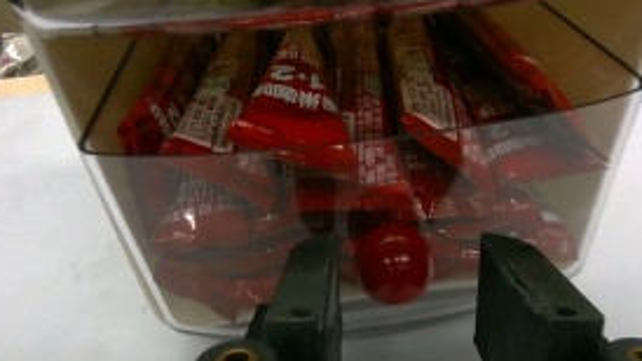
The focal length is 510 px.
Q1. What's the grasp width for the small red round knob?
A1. 0.5 inches

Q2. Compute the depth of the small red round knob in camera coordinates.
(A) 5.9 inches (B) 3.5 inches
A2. (B)

